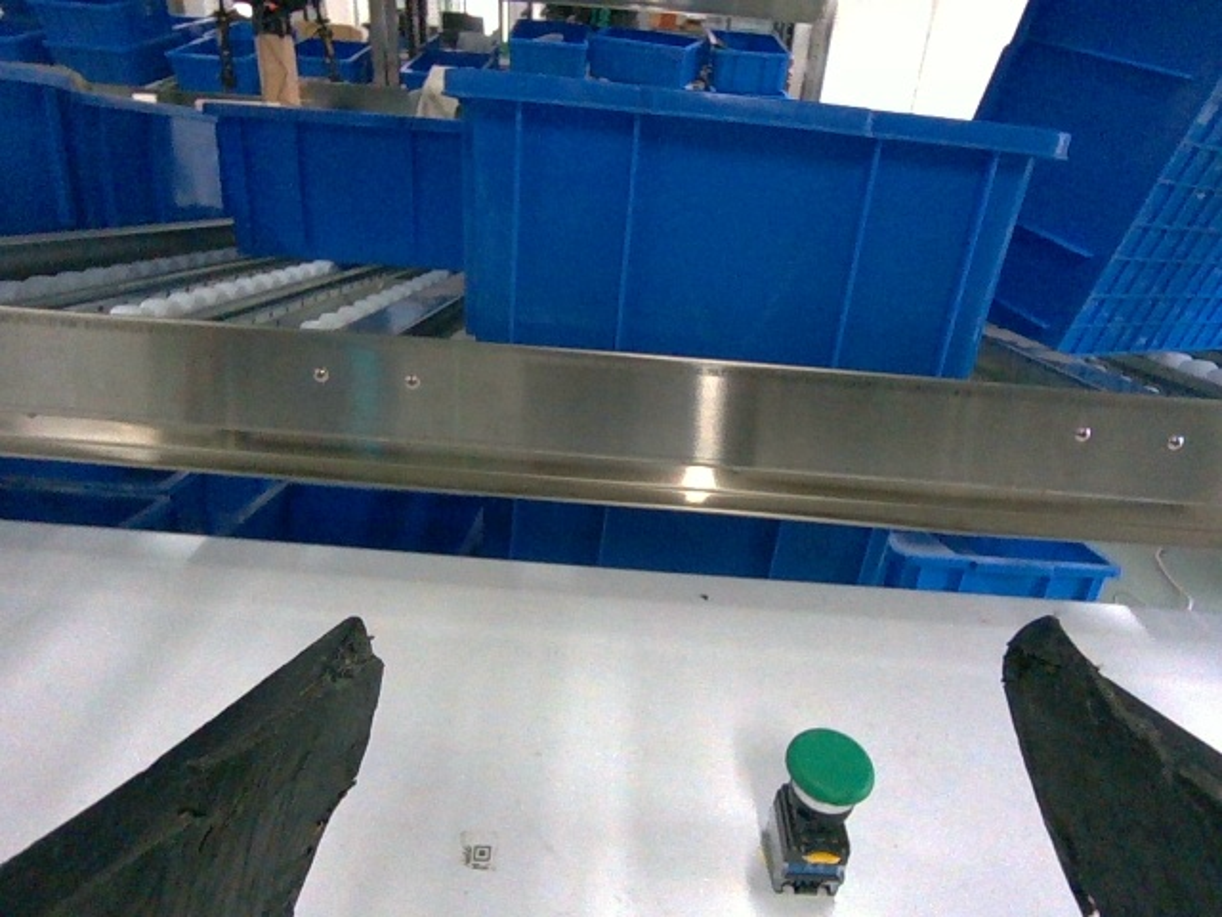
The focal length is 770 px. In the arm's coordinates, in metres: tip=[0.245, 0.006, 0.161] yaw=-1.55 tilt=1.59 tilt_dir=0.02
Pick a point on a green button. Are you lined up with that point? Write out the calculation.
Green button: pixel (823, 805)
Spot straight below the gripper: below the image
Error right in the image: about 0.084 m
Error up in the image: about 0.134 m
Image right, in the arm's axes = (cos(yaw), sin(yaw)) = (cos(-1.55), sin(-1.55)) = (0.021, -1.000)
Image up, in the arm's axes = (-sin(yaw), cos(yaw)) = (1.000, 0.021)
Move = error right * image right + error up * image up = 0.084 * (0.021, -1.000) + 0.134 * (1.000, 0.021) = (0.136, -0.081) m
New position = tip + move = (0.245, 0.006) + (0.136, -0.081) = (0.381, -0.075) m
Distance to move = sqrt(0.136^2 + (-0.081)^2) = 0.158 m
Lined up (within 0.02 m)? 0.158 >= 0.02, so no
